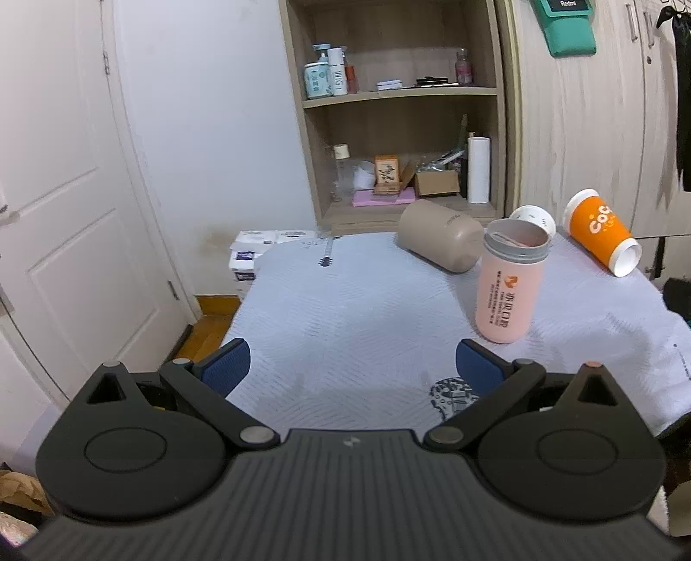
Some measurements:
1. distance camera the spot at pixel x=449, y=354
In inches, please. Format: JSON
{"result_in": 11.6}
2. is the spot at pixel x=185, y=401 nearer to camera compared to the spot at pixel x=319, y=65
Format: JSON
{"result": true}
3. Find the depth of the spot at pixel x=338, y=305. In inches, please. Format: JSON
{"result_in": 15.1}
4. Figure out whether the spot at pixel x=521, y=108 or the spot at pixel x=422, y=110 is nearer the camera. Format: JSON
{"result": "spot at pixel x=521, y=108"}
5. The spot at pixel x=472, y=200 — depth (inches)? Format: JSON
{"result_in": 32.1}
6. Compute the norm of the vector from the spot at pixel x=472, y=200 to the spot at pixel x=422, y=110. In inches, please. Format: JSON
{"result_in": 13.0}
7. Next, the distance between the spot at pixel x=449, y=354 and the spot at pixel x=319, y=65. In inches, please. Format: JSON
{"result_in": 26.8}
